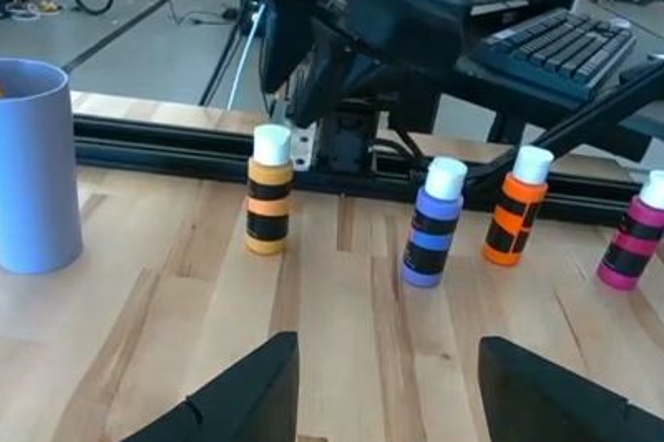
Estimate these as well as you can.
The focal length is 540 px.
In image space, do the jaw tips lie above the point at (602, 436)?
Yes

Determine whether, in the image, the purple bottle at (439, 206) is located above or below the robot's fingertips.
Above

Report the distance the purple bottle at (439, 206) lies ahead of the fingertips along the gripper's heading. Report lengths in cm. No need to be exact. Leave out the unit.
28

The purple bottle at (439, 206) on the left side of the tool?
No

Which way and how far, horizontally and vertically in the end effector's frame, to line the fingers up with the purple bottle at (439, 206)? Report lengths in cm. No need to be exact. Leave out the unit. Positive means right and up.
[6, -4]

